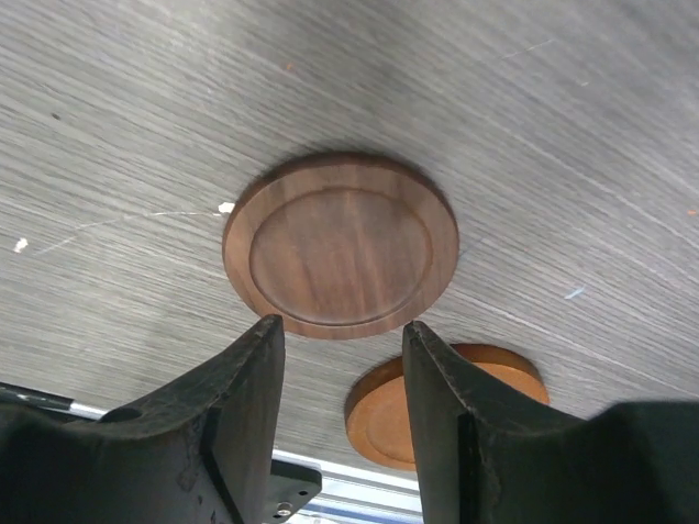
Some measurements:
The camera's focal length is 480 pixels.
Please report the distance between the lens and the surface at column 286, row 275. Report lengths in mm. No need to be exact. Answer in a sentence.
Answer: The depth of the surface at column 286, row 275 is 185 mm.
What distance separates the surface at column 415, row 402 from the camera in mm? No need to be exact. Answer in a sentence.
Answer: Relative to the camera, the surface at column 415, row 402 sits at a depth of 112 mm.
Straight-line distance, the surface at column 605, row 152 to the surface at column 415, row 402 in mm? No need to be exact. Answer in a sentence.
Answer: A straight line from the surface at column 605, row 152 to the surface at column 415, row 402 would be 115 mm long.
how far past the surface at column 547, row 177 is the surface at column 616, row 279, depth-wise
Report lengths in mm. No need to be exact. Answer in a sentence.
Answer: The distance from the camera to the surface at column 616, row 279 exceeds that to the surface at column 547, row 177 by 36 mm.
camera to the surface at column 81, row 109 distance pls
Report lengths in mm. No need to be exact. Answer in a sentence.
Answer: Measured from the camera, the surface at column 81, row 109 is 145 mm away.
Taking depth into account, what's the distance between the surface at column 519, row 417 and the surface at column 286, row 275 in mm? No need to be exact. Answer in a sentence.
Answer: The estimated distance from the surface at column 286, row 275 to the surface at column 519, row 417 is 126 mm.
